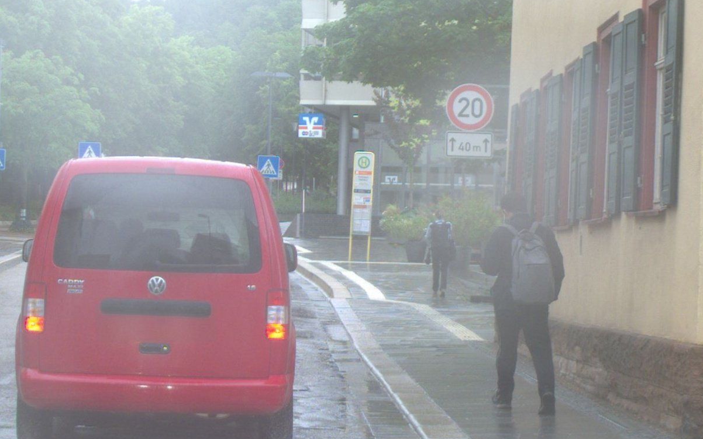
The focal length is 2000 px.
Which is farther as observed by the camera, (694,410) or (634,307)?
(634,307)

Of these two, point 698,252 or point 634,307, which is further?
point 634,307

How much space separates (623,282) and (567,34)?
5281mm

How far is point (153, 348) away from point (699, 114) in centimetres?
436

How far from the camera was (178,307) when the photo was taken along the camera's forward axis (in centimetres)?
1157

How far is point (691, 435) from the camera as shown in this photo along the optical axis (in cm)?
1332

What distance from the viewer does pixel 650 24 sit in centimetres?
1547

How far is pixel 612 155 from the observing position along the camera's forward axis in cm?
1743

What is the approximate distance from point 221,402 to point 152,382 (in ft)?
1.37

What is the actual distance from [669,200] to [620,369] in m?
1.63

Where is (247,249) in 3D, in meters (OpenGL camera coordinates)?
(-0.60, -0.17, -11.58)

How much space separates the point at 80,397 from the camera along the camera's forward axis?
1147 cm

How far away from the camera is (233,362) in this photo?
1162 centimetres

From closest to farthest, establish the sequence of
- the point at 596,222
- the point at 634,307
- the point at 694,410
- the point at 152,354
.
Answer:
the point at 152,354 < the point at 694,410 < the point at 634,307 < the point at 596,222

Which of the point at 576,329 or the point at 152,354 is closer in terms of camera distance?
the point at 152,354

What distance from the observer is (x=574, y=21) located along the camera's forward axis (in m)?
20.7

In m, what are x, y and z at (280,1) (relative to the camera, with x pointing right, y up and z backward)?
(-0.89, 2.71, -25.04)

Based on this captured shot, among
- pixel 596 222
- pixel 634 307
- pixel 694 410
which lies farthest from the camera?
pixel 596 222

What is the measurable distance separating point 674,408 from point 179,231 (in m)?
4.15

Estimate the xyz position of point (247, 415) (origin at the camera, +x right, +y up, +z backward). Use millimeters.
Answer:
(-601, -1124, -11562)

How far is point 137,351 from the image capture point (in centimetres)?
1157

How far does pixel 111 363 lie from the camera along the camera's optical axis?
454 inches

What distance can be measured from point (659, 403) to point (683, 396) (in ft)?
2.80
